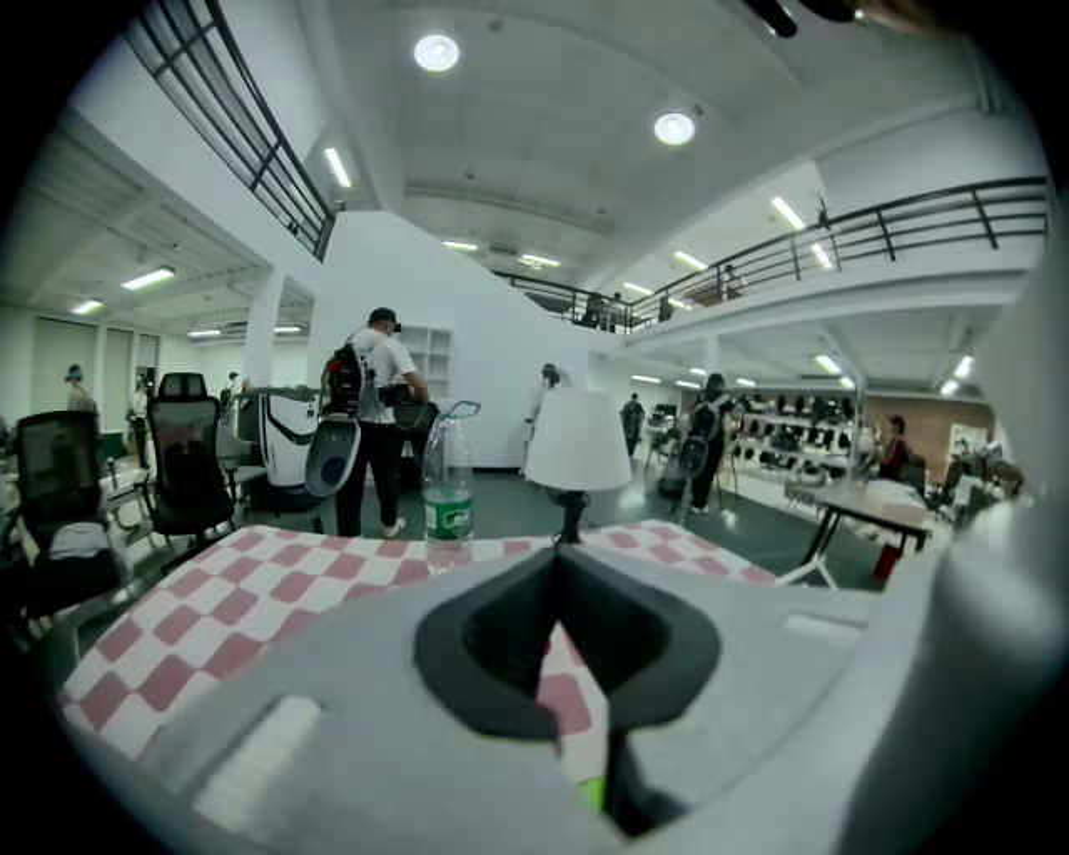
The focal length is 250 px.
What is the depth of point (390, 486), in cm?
144.3
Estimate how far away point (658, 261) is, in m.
5.156
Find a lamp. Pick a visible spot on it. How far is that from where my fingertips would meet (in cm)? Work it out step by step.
Where the fingertips would meet: at (564, 541), depth ≈ 11.0 cm
Lamp: at (577, 453), depth ≈ 41.1 cm
Ahead = object depth - fingertip depth = 41.1 - 11.0 = 30.1 cm
Right of the fingertips ≈ 4.2 cm
Down from the fingertips ≈ -0.8 cm
Distance = √(ahead² + right² + down²) = √(30.1² + 4.2² + (-0.8)²) = 30.4 cm
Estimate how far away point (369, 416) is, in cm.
127.9
